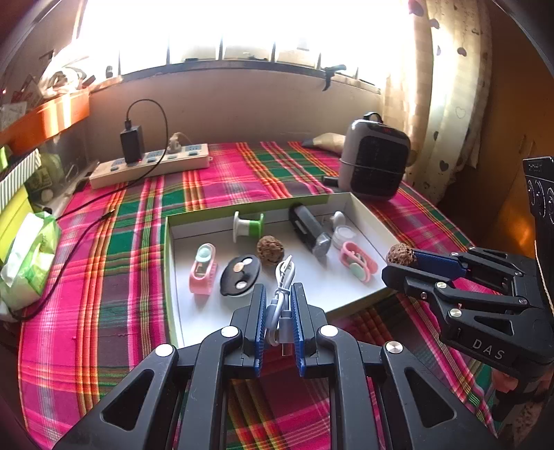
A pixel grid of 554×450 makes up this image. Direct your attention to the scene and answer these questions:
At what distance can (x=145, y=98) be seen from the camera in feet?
1.250

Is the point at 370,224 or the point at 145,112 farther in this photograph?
the point at 145,112

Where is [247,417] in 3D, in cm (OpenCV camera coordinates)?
(-2.1, 13.2, 11.1)

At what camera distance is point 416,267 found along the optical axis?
136 mm

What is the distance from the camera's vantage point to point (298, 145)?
0.522m

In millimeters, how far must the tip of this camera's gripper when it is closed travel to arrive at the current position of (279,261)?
75

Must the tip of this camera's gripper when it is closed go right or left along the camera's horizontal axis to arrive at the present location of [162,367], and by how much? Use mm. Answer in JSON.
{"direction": "left", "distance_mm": 39}

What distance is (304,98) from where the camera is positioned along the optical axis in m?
0.520

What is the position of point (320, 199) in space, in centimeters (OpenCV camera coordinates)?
(5.7, -4.7, 27.2)

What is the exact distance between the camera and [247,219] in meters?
0.248

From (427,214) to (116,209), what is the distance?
56.2cm

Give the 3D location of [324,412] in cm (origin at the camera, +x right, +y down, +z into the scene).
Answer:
(3.6, 13.4, 11.8)

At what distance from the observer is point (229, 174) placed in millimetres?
361

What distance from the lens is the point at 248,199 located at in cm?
30.6

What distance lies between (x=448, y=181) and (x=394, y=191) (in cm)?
70.0

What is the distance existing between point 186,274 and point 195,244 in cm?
4.2

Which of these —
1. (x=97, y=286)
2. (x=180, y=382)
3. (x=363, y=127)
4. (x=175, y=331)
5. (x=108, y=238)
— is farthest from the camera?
(x=363, y=127)

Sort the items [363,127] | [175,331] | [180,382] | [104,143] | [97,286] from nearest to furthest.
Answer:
[180,382] < [175,331] < [97,286] < [363,127] < [104,143]

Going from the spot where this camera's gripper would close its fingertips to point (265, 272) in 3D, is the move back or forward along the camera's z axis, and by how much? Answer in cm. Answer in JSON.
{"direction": "forward", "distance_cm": 8.1}

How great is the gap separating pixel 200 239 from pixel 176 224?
0.034m

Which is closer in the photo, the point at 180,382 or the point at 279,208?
the point at 180,382

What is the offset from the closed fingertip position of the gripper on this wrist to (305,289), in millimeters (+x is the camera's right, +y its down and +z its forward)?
(28, 18, 71)

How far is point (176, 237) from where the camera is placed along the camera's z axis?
22.6 cm

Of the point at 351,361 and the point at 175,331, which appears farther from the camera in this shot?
the point at 175,331

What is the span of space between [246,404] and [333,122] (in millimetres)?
705

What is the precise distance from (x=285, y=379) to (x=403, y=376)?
0.115m

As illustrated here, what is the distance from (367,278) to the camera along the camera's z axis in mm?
206
